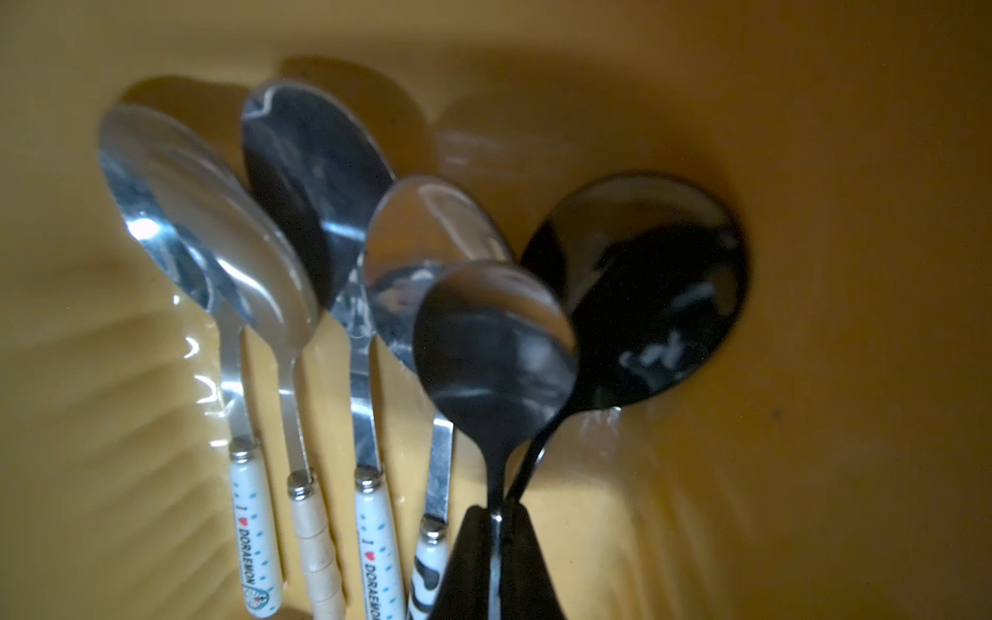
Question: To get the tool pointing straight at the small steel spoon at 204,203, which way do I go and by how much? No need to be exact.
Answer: left: 0.06 m; up: 0.08 m

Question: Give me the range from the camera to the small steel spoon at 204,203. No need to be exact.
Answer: about 0.07 m

